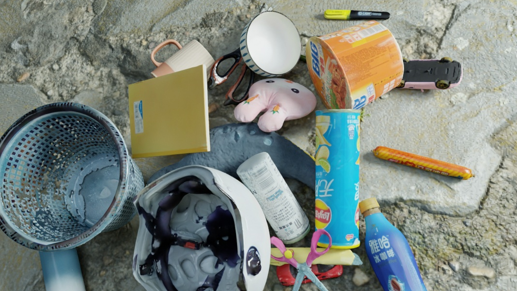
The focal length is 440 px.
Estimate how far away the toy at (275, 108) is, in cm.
77.8
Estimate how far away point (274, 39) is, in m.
0.794
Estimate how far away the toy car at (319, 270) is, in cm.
71.5
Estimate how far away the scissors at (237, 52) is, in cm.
85.1
